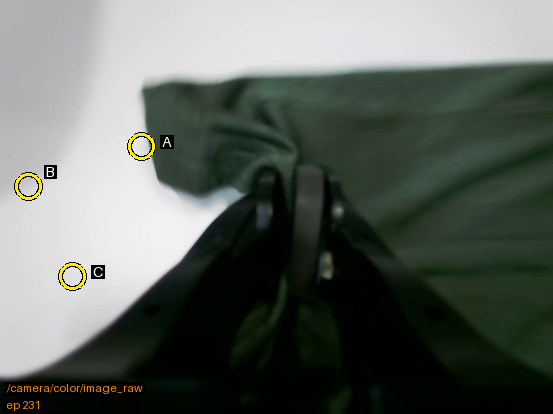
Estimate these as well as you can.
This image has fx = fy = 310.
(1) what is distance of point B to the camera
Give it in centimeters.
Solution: Roughly 13.5 cm.
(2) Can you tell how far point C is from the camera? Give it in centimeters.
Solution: Depth: 12.5 cm.
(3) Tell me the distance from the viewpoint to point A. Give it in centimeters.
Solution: Maybe 13.9 cm.
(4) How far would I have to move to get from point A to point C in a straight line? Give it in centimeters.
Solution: Around 5.8 cm.
